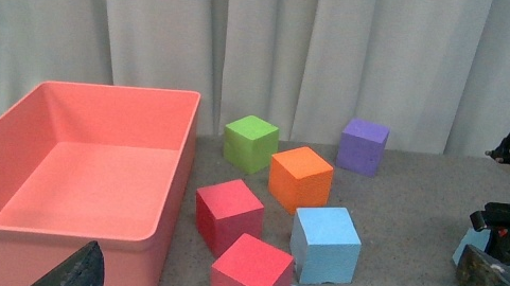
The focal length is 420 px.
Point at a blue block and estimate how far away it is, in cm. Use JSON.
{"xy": [324, 238], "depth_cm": 43.7}
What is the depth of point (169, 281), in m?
0.45
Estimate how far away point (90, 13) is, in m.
0.66
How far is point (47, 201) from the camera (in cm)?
55.7
